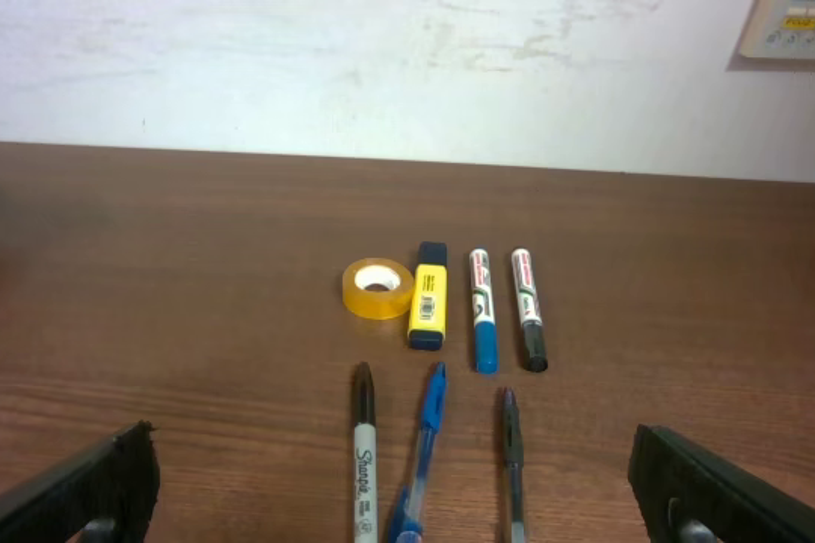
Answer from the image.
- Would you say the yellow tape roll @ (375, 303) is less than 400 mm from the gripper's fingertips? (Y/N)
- Y
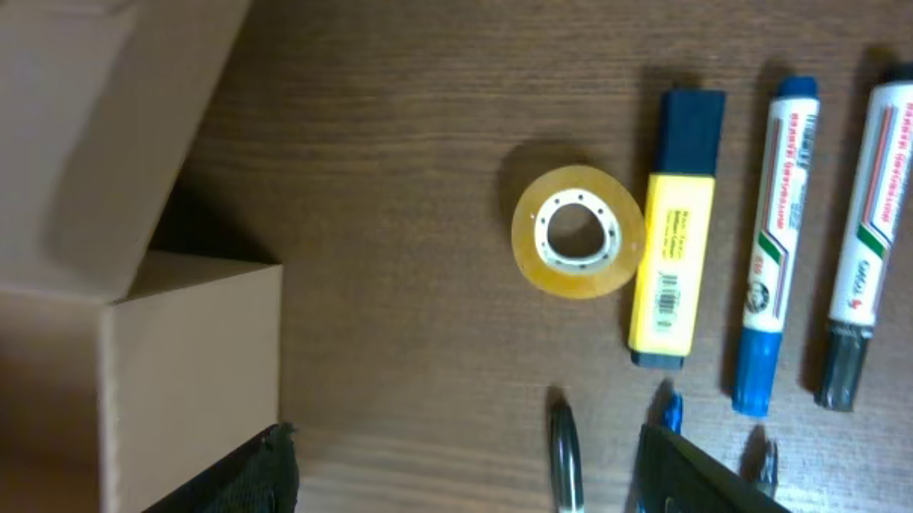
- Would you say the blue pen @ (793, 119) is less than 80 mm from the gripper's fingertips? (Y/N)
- N
